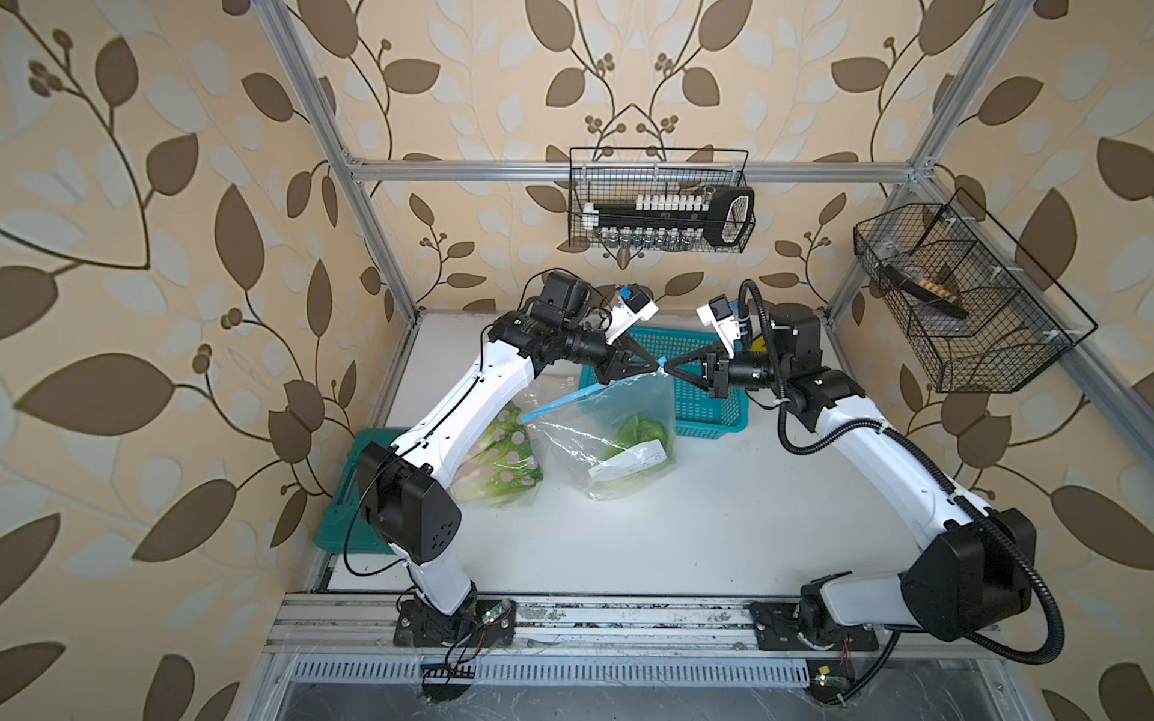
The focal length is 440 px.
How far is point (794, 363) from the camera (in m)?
0.605
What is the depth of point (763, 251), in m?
1.081
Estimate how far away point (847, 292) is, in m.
1.183
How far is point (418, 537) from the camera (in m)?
0.455
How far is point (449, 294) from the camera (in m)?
1.221
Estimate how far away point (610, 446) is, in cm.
77.4
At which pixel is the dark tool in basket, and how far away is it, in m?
(945, 306), 0.764 m
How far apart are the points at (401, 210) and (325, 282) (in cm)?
24.5
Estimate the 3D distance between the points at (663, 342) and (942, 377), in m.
0.545
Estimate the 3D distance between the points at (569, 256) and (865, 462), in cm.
80.6
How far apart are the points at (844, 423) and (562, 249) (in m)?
0.782
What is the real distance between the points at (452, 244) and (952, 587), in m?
1.094
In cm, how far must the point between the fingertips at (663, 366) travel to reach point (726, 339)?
11.1
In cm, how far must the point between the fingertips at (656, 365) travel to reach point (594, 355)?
11.9
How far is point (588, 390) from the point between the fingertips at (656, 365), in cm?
12.4
